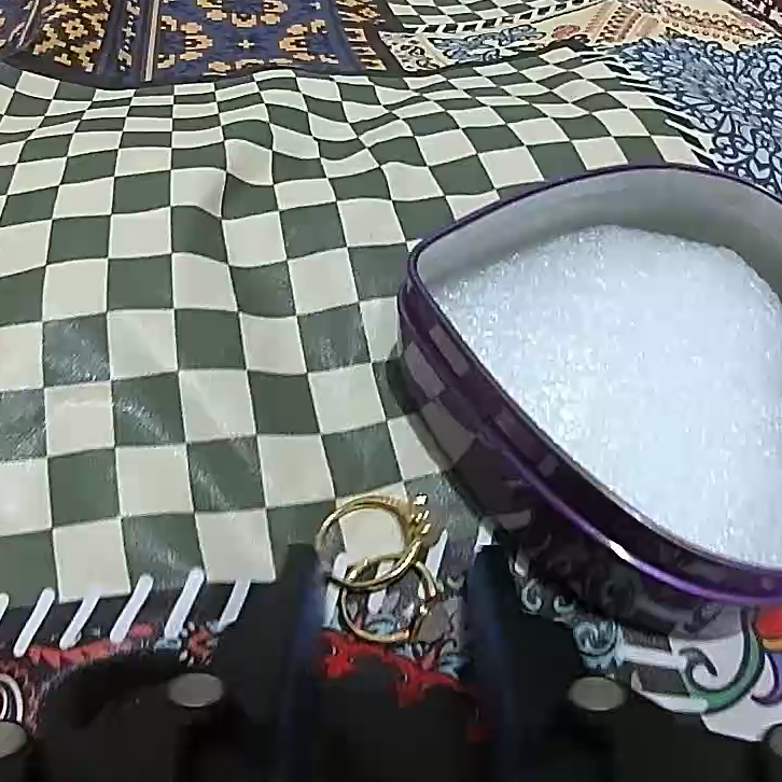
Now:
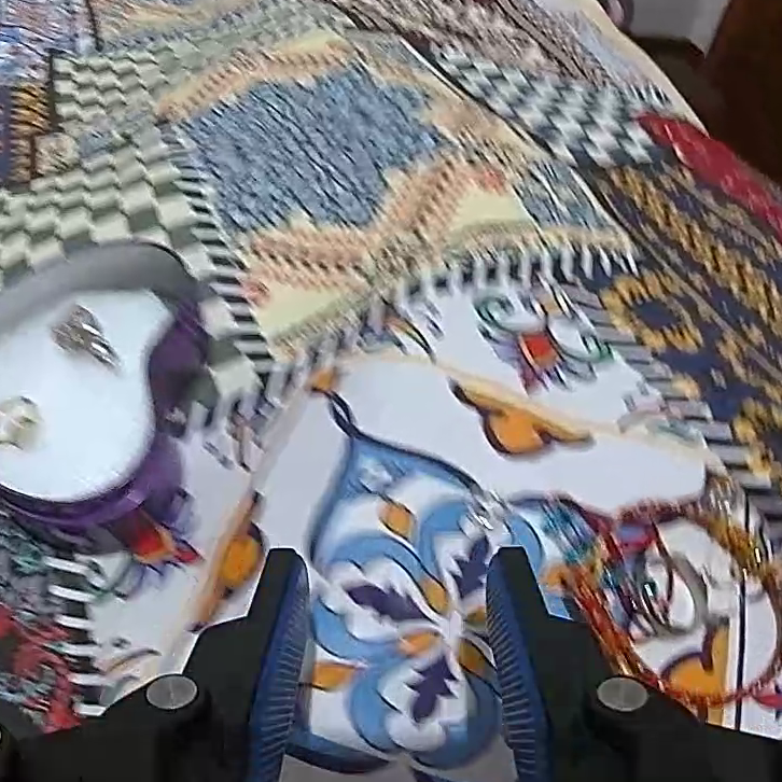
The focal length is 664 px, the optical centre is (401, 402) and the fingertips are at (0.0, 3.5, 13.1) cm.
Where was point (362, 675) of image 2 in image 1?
out of view
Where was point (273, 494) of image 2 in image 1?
out of view
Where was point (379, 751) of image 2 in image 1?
out of view
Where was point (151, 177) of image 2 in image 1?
[620, 99]
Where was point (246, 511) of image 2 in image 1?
out of view
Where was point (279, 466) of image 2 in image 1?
out of view
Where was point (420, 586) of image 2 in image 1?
out of view
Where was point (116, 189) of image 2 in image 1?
[569, 104]
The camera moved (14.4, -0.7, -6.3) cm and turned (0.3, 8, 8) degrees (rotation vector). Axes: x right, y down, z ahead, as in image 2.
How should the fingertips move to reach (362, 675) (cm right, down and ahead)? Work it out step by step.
Match in image 1: out of view, so can't triangulate
Depth by eye ≈ 14.1 cm
Right of the camera ≈ -0.9 cm
Down from the camera ≈ 6.2 cm
From the fingertips = (right, down, depth) − fingertips = (-0.9, 6.2, 14.1) − (0.0, 3.5, 13.1) = (-0.9, 2.7, 1.0) cm
Between the fingers? no
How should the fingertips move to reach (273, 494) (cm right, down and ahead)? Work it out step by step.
Match in image 1: out of view, so can't triangulate
Depth by eye ≈ 18.2 cm
Right of the camera = (x − centre x) × depth / focal length = (273 − 401) × 18.2 / 664 = -3.5 cm
Down from the camera = (y − centre y) × depth / focal length = (494 − 402) × 18.2 / 664 = 2.5 cm
From the fingertips = (right, down, depth) − fingertips = (-3.5, 2.5, 18.2) − (0.0, 3.5, 13.1) = (-3.5, -1.0, 5.1) cm
Between the fingers? no
